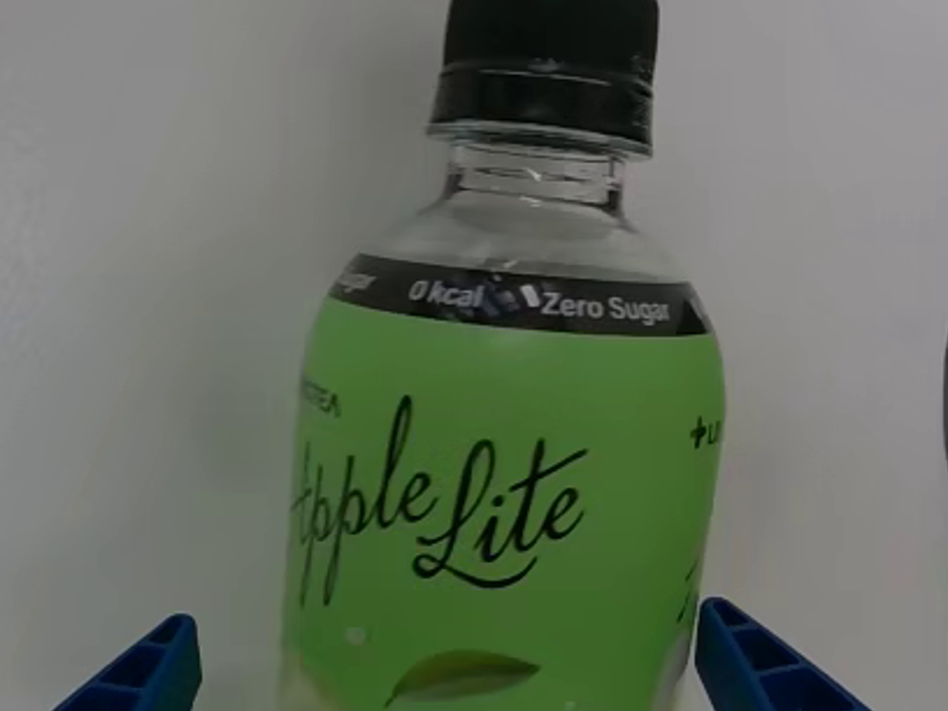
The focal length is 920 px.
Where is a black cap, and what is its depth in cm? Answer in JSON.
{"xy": [547, 52], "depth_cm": 11.9}
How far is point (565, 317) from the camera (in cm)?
11.1
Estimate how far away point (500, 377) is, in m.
0.11
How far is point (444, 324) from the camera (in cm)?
11.3
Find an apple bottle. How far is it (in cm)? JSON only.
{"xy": [489, 649], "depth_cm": 11.4}
